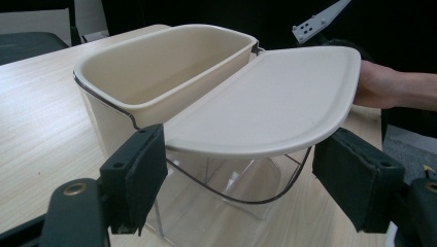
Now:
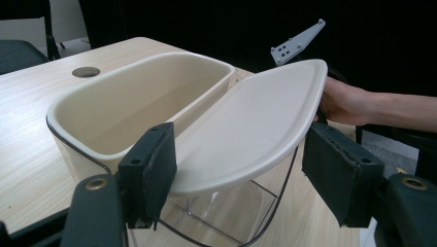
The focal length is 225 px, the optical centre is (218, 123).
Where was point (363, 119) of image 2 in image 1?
[390, 102]
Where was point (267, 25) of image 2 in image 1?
[287, 11]
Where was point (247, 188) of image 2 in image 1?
[266, 167]
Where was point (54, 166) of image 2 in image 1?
[78, 139]
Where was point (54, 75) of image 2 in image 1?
[77, 58]
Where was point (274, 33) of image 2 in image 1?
[294, 20]
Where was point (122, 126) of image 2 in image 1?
[143, 95]
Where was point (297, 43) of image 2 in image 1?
[321, 19]
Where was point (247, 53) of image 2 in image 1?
[266, 41]
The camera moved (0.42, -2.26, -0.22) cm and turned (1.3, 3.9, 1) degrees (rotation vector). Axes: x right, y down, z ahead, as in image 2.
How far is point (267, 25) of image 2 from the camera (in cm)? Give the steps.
Match in image 1: (287, 11)
Lens distortion: small
Corrected for the turn = (287, 11) rotated by (-1.3, -3.9, -1) degrees = (268, 18)
Shift in y = 18 - 25 = -7 px, too small to triangulate
Depth by eye ~ 81.1 cm
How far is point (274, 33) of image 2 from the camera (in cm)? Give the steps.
Match in image 1: (294, 20)
Lens distortion: small
Corrected for the turn = (294, 20) rotated by (-1.3, -3.9, -1) degrees = (275, 27)
Shift in y = 27 - 33 = -6 px, too small to triangulate
Depth by eye ~ 81.3 cm
